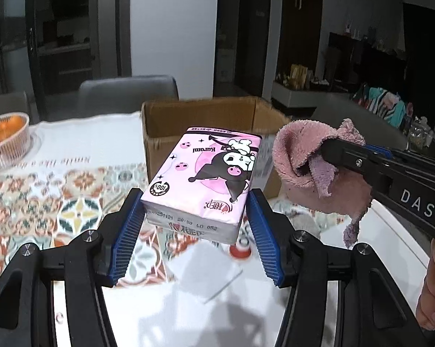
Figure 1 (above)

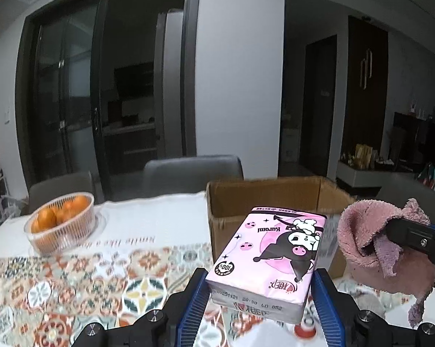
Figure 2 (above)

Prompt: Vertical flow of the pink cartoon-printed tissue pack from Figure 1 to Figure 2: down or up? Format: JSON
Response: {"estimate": "down"}

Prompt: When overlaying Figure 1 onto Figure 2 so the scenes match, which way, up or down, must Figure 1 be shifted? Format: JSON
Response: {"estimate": "down"}

